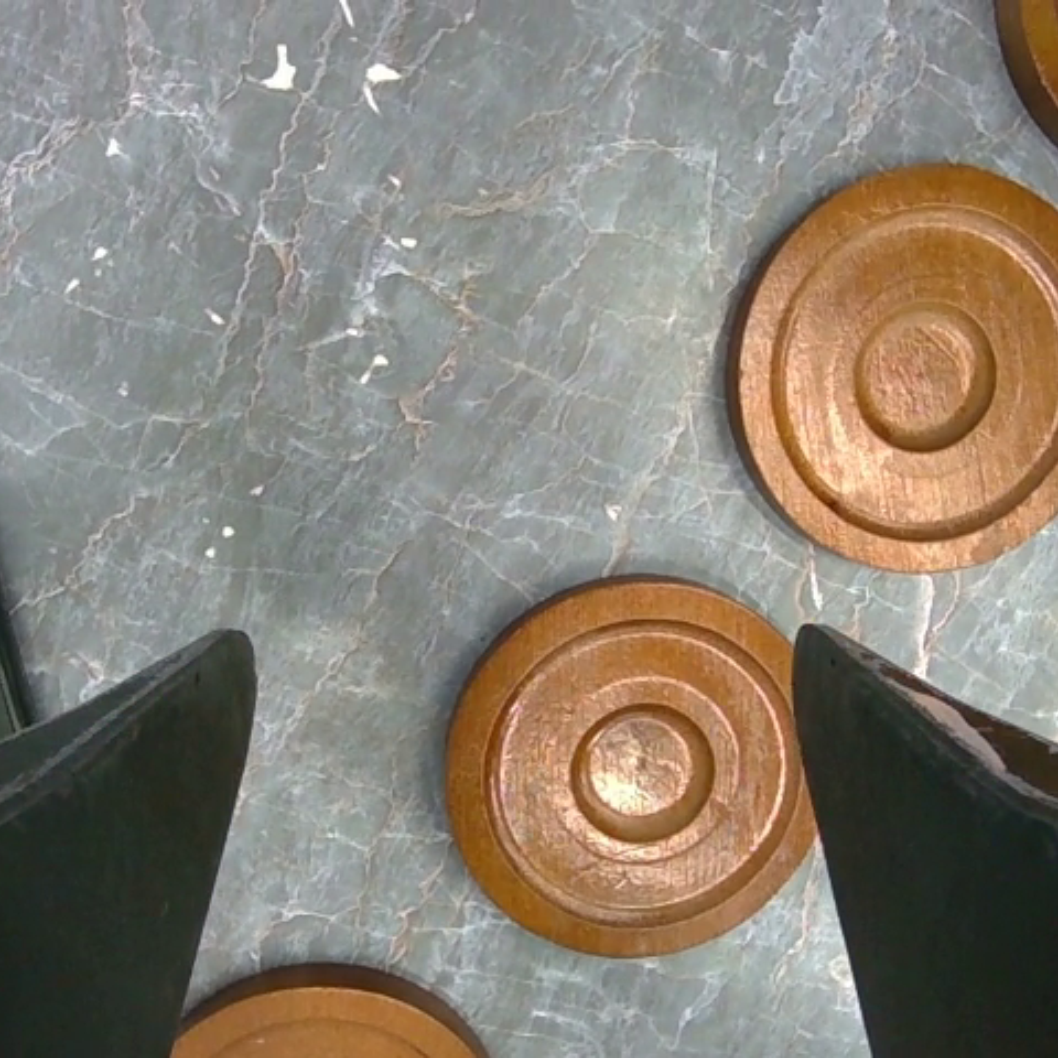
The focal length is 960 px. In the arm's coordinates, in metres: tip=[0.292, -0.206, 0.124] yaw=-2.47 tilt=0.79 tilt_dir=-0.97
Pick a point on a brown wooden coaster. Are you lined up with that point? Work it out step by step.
Brown wooden coaster: pixel (926, 342)
Where the gripper would land if lowered vertically: (493, 559)
Error right in the image ≈ 0.119 m
Error up in the image ≈ 0.059 m
Image right, in the arm's axes = (cos(yaw), sin(yaw)) = (cos(-2.47), sin(-2.47)) = (-0.783, -0.622)
Image up, in the arm's axes = (-sin(yaw), cos(yaw)) = (0.622, -0.783)
Move = error right · image right + error up · image up = 0.119 · (-0.783, -0.622) + 0.059 · (0.622, -0.783) = (-0.056, -0.120) m
New position = tip + move = (0.292, -0.206) + (-0.056, -0.120) = (0.236, -0.326) m
Distance to move = √((-0.056)² + (-0.120)²) = 0.132 m
Lined up (within 0.02 m)? 0.132 ≥ 0.02, so no
